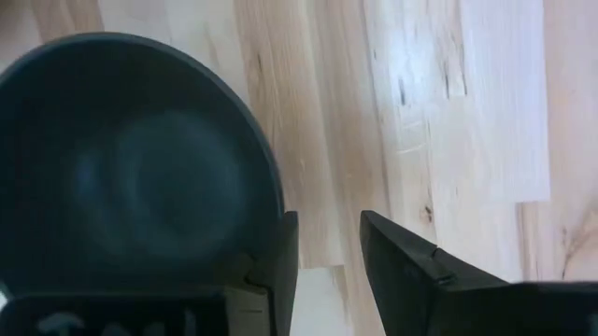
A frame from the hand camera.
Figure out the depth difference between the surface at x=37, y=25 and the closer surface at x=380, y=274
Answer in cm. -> approximately 10.8 cm
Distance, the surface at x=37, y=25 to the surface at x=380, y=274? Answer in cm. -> approximately 25.7 cm
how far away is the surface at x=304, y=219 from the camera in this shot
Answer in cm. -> approximately 20.1 cm
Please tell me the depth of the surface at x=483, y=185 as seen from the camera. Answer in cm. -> approximately 18.7 cm
